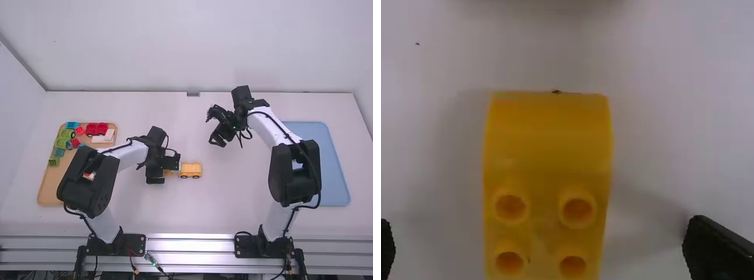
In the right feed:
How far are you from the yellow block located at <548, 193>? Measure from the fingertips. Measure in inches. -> 1.0 inches
